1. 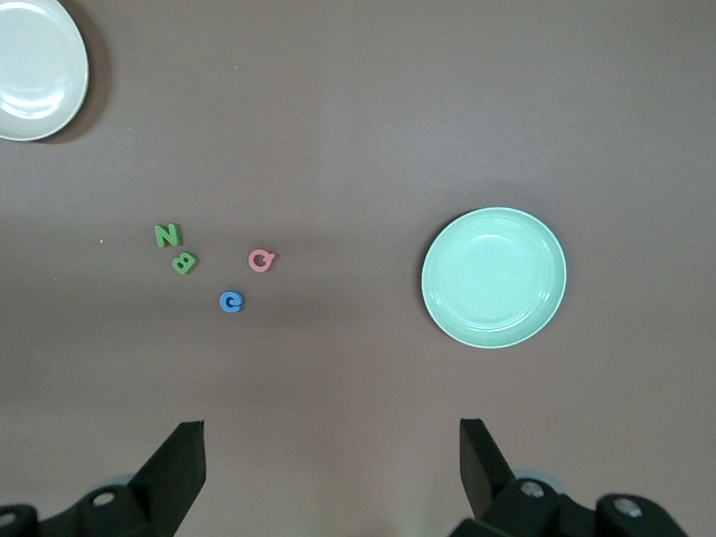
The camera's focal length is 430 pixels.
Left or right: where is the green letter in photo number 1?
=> left
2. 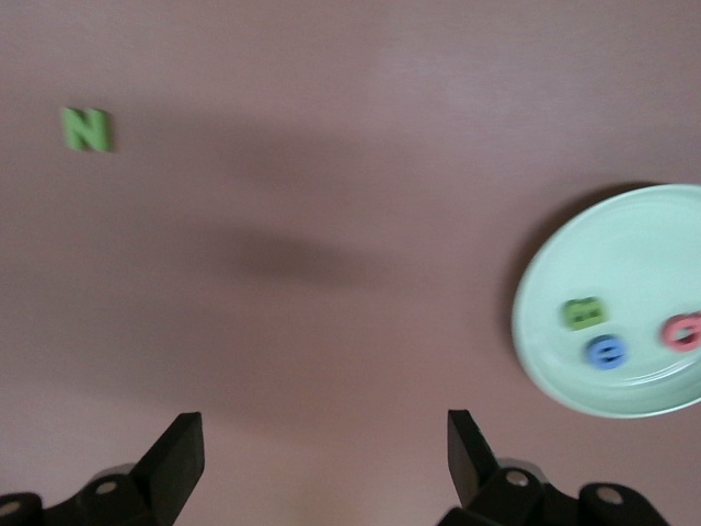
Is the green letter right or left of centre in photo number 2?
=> right
